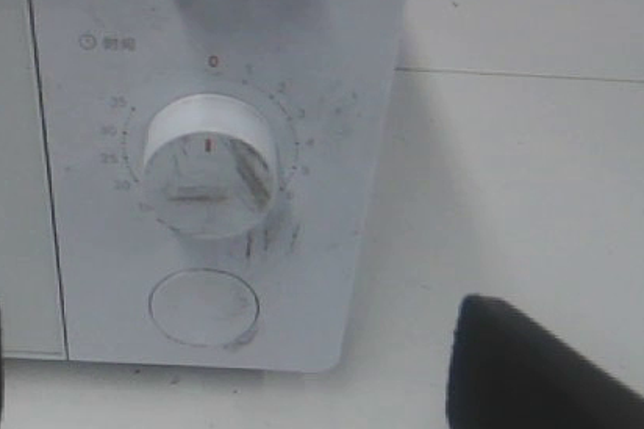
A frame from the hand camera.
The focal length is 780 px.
Suppose two grippers wait at opposite side edges of the image. Which one, left or right, has the longer reach to the round button at [203, 306]?
(1) left (2) right
Answer:
2
Treating the picture as a map oriented with north at the top, which is further south: the round button at [203, 306] or the timer knob at [213, 163]?
(1) the timer knob (2) the round button
Answer:
2
